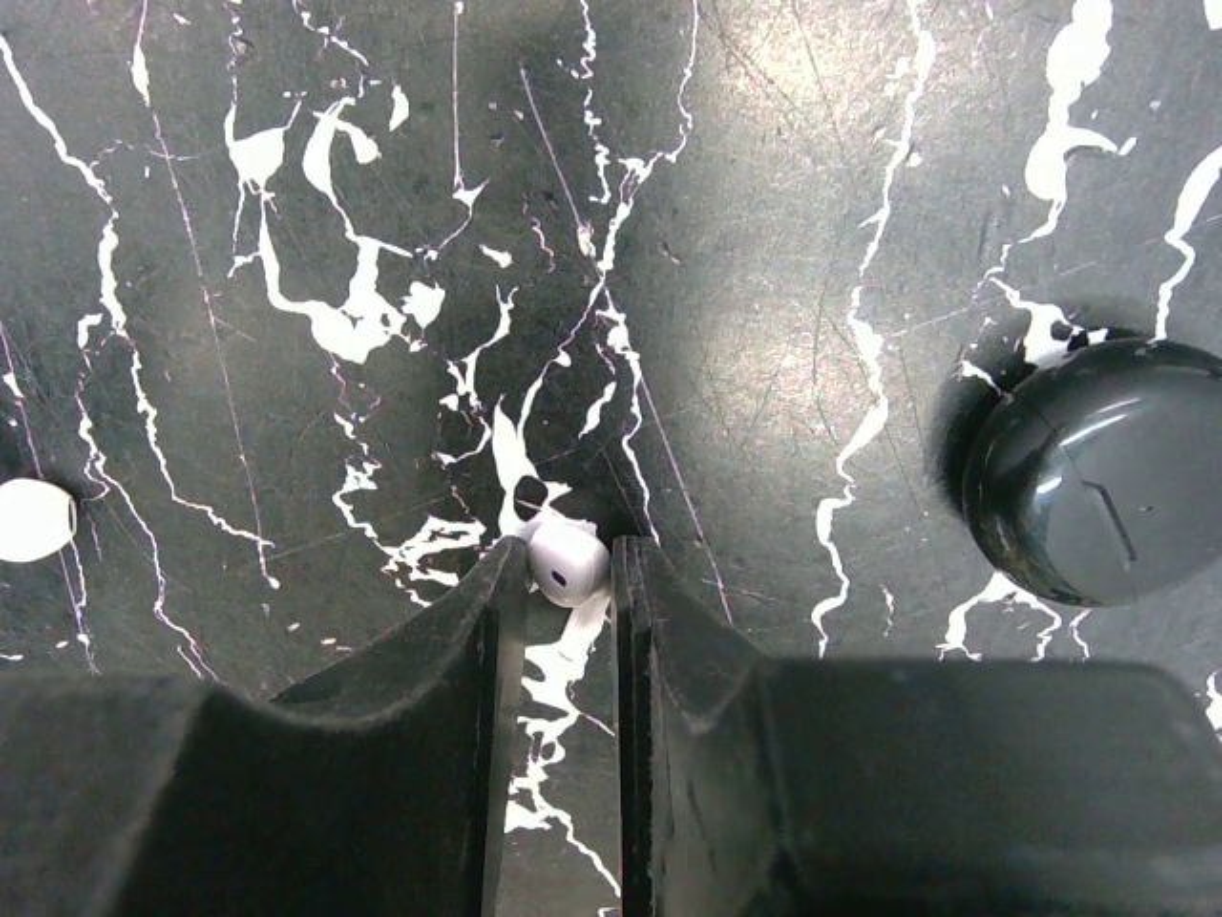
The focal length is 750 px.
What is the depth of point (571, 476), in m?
0.145
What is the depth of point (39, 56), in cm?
11.3
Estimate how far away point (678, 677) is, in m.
0.076
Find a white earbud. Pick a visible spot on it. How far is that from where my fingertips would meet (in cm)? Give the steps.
Where the fingertips would meet: pixel (571, 550), depth ≈ 14.9 cm
White earbud: pixel (35, 511), depth ≈ 14.1 cm
Forward = object depth − fingertip depth = 14.1 − 14.9 = -0.8 cm
Right of the fingertips ≈ -10.2 cm
Down from the fingertips ≈ -0.8 cm
Straight-line distance = √(forward² + right² + down²) = √((-0.8)² + (-10.2)² + (-0.8)²) = 10.3 cm
